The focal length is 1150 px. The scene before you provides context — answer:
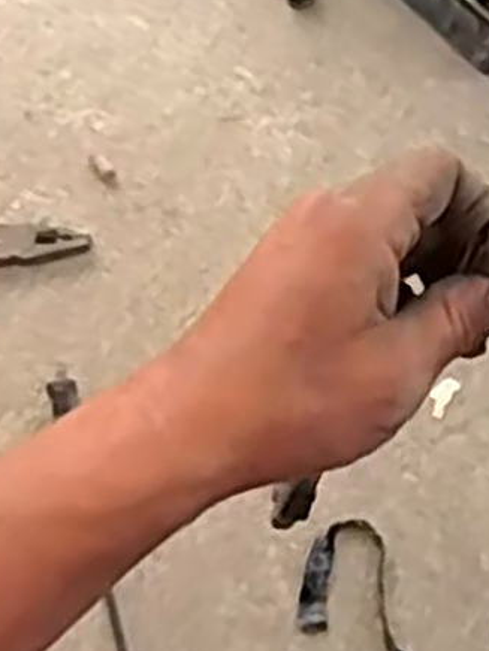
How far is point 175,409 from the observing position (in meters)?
0.346

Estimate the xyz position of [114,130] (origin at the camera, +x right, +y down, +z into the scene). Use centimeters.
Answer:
(-9.8, -14.8, 87.4)

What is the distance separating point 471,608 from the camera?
0.718 meters

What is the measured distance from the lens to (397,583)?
0.724 m

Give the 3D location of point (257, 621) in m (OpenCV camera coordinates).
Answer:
(0.010, 0.172, 0.721)

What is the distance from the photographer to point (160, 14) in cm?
91.6

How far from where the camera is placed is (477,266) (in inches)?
14.82

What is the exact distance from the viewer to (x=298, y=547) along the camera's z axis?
0.732 meters

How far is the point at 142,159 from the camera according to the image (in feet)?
2.841

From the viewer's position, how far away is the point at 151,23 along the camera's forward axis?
2.993 feet

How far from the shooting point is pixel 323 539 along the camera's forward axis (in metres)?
0.733
